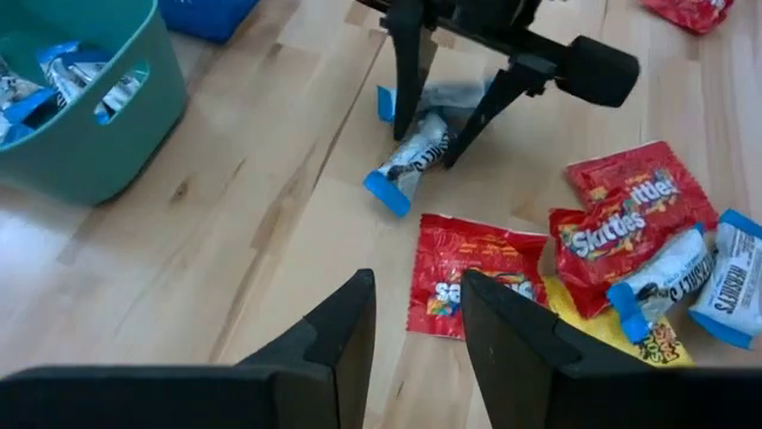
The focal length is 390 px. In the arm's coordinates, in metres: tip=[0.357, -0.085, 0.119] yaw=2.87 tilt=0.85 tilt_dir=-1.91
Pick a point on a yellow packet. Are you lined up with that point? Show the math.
Yellow packet: at (662, 352)
Going straight down, the gripper lands at: (387, 356)
Offset right in the image ~ 0.150 m
Offset up in the image ~ -0.001 m
Image right, in the arm's axes = (cos(yaw), sin(yaw)) = (cos(2.87), sin(2.87)) = (-0.963, 0.268)
Image up, in the arm's axes = (-sin(yaw), cos(yaw)) = (-0.268, -0.963)
Move = offset right * image right + offset up * image up = 0.150 * (-0.963, 0.268) + (-0.001) * (-0.268, -0.963) = (-0.144, 0.041) m
Target = tip + move = (0.357, -0.085) + (-0.144, 0.041) = (0.213, -0.044) m
Distance to move = sqrt((-0.144)**2 + 0.041**2) = 0.150 m
Lined up (within 0.02 m)? 0.150 >= 0.02, so no
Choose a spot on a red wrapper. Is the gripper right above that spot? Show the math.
Red wrapper: at (461, 244)
Going straight down, the gripper lands at: (387, 356)
Offset right in the image ~ 0.044 m
Offset up in the image ~ 0.061 m
Image right, in the arm's axes = (cos(yaw), sin(yaw)) = (cos(2.87), sin(2.87)) = (-0.963, 0.268)
Image up, in the arm's axes = (-sin(yaw), cos(yaw)) = (-0.268, -0.963)
Move = offset right * image right + offset up * image up = 0.044 * (-0.963, 0.268) + 0.061 * (-0.268, -0.963) = (-0.059, -0.047) m
Target = tip + move = (0.357, -0.085) + (-0.059, -0.047) = (0.298, -0.132) m
Distance to move = sqrt((-0.059)**2 + (-0.047)**2) = 0.075 m
Lined up (within 0.02 m)? 0.075 >= 0.02, so no
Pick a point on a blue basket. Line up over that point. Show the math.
Blue basket: at (205, 18)
Going straight down, the gripper lands at: (387, 356)
Offset right in the image ~ -0.141 m
Offset up in the image ~ 0.240 m
Image right, in the arm's axes = (cos(yaw), sin(yaw)) = (cos(2.87), sin(2.87)) = (-0.963, 0.268)
Image up, in the arm's axes = (-sin(yaw), cos(yaw)) = (-0.268, -0.963)
Move = offset right * image right + offset up * image up = -0.141 * (-0.963, 0.268) + 0.240 * (-0.268, -0.963) = (0.071, -0.269) m
Target = tip + move = (0.357, -0.085) + (0.071, -0.269) = (0.428, -0.354) m
Distance to move = sqrt(0.071**2 + (-0.269)**2) = 0.278 m
Already lined up (within 0.02 m)? 0.278 >= 0.02, so no
